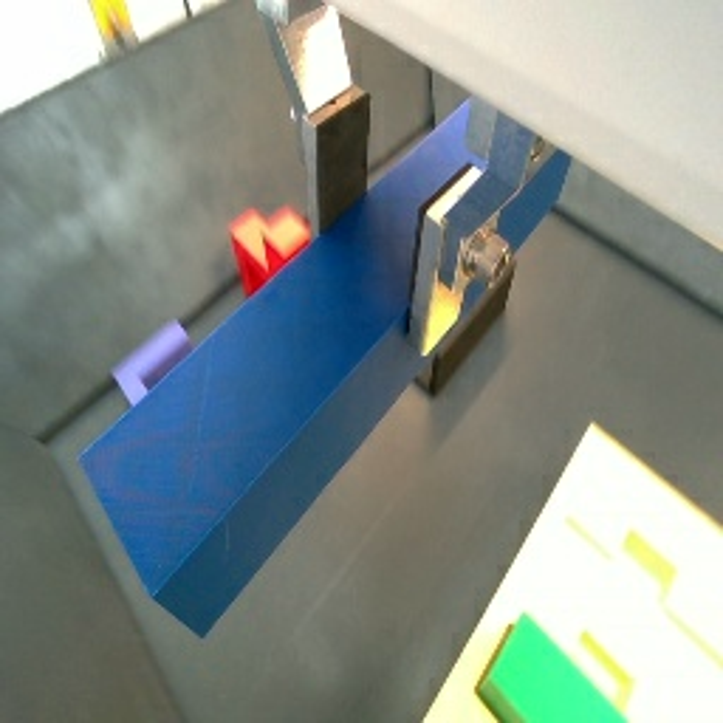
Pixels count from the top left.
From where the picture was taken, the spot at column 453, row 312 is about 15cm away.
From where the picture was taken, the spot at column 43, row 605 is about 29cm away.
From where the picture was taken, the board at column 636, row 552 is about 29cm away.
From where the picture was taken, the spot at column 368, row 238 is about 16cm away.
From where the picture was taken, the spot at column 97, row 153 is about 41cm away.
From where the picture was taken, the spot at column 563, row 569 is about 28cm away.
